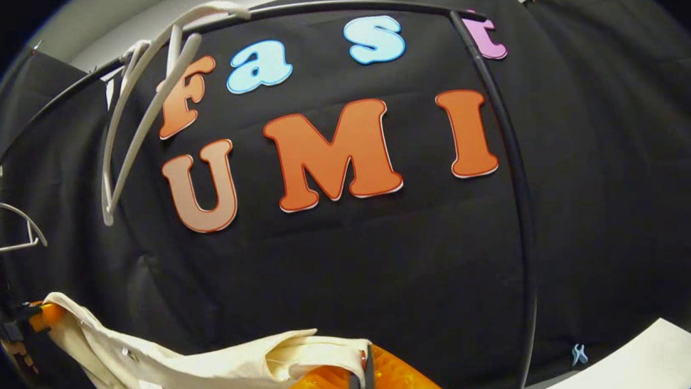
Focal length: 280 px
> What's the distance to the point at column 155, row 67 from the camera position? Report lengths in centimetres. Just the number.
83.5
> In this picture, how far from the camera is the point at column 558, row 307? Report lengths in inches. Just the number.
29.9
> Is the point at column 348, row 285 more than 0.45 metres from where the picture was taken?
yes
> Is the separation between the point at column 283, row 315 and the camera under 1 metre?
yes
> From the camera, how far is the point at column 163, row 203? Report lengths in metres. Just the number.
0.852
